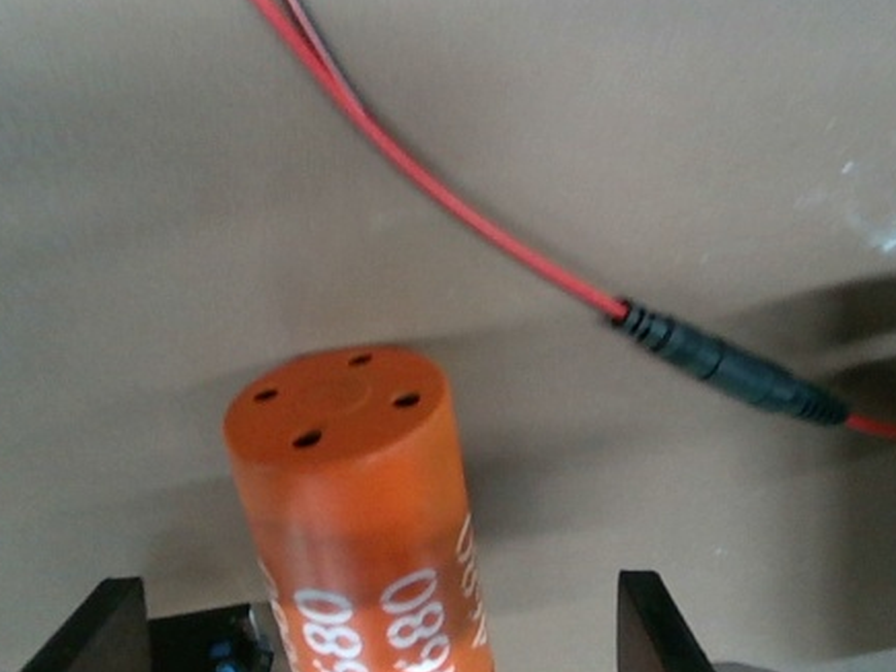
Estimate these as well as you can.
fingertips to the orange cylinder: 2cm
